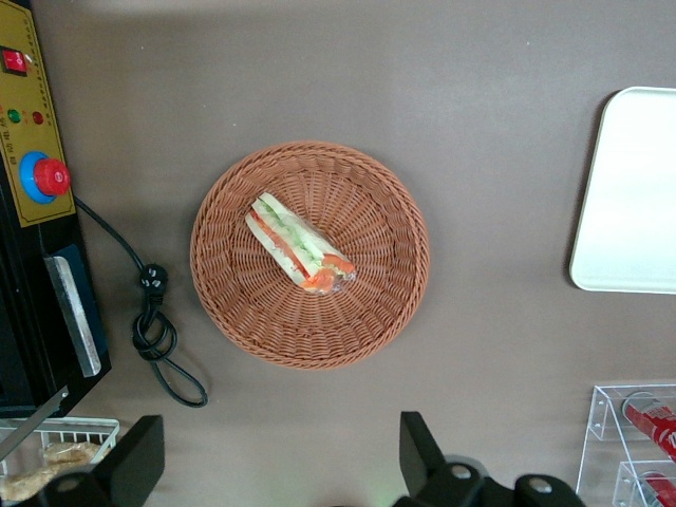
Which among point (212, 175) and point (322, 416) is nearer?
point (212, 175)

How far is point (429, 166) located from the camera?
528 millimetres

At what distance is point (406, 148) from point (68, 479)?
0.487m

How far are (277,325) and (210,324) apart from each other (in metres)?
0.100

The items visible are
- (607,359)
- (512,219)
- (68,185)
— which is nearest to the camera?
(68,185)

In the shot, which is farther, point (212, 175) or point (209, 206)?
point (212, 175)

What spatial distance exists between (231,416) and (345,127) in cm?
45.3

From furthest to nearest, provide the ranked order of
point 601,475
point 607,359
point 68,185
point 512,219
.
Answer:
point 601,475, point 607,359, point 512,219, point 68,185

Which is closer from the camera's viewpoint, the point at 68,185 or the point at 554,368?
the point at 68,185

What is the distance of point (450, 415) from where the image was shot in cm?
62.6

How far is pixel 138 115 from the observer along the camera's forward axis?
506 mm

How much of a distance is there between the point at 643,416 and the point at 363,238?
19.28 inches

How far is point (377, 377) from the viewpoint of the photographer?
607 mm

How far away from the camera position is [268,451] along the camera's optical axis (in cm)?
63.8

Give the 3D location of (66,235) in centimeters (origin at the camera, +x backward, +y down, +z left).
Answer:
(-49.6, -2.9, 33.5)

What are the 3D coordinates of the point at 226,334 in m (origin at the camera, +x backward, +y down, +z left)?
(-0.522, 0.096, 0.146)

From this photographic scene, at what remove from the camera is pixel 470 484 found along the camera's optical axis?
99 mm

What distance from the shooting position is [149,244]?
549 mm

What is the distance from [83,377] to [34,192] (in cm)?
22.7

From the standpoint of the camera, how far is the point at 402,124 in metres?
0.514

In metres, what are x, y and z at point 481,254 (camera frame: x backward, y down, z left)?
(-0.560, -0.007, -0.192)

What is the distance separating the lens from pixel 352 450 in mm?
640

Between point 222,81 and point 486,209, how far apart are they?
37.3 centimetres
